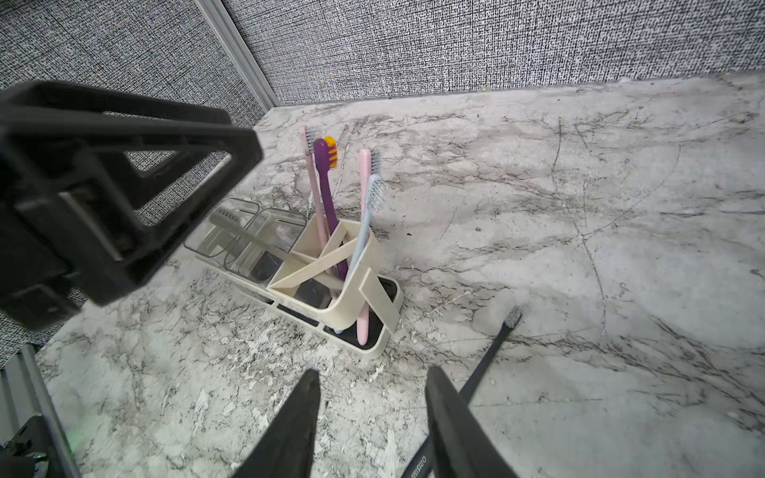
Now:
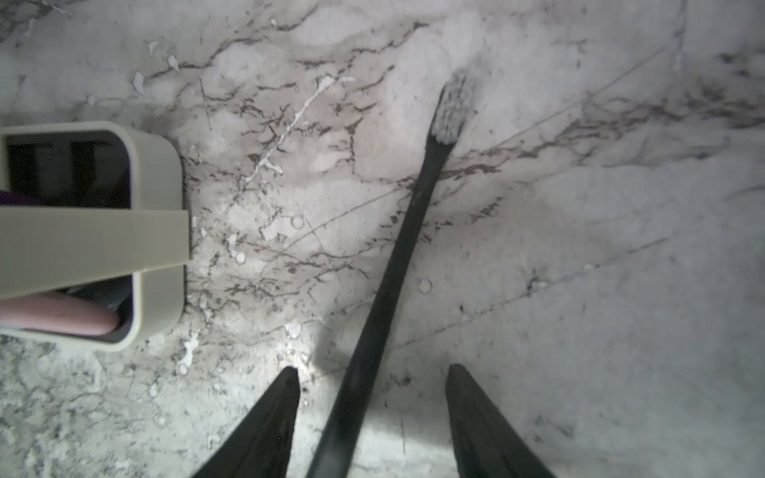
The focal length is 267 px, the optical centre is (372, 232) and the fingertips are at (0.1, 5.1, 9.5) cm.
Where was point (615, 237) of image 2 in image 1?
[579, 390]
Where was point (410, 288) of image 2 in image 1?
[486, 380]
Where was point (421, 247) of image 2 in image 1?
[493, 364]
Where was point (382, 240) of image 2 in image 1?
[477, 356]
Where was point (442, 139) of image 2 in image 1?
[507, 325]
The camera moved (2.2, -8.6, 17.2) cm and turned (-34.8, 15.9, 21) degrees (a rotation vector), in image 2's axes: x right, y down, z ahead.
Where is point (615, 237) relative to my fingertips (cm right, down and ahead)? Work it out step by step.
Same point in image 1: (579, 390)
Lens distortion: small
Without the rotation = (579, 390) rotated by (34.8, -15.9, -21) degrees = (476, 153)
Shift in x = 476 - 615 = -139 px
Pixels from centre = 476 - 372 = 104 px
Depth = (focal length * move right - pixels from centre * move ahead) / shift = (267 * 2.2 - 104 * 17.2) / (-139) = (587.4 - 1788.8) / (-139) = -1201.4 / (-139) = 8.6 cm
Right of the camera = (x - centre x) * depth / focal length = (615 - 372) * 8.6 / 267 = 7.8 cm
Down from the camera = (y - centre y) * depth / focal length = (237 - 232) * 8.6 / 267 = 0.2 cm
From the fingertips = (right, down, depth) - fingertips = (7.8, 0.2, 8.6) - (0.1, 5.1, 9.5) = (7.7, -4.9, -0.9) cm
Is that point where the fingertips would close? no
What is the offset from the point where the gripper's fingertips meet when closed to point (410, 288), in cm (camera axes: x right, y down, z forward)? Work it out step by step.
Same point in image 1: (486, 380)
Lens distortion: small, but non-square pixels can throw off triangulation
Depth ≈ 9.8 cm
Right of the camera ≈ 1.4 cm
Down from the camera ≈ 1.9 cm
From the fingertips = (right, down, depth) - fingertips = (1.4, 1.9, 9.8) - (0.1, 5.1, 9.5) = (1.3, -3.2, 0.3) cm
Is that point where the fingertips would close? no
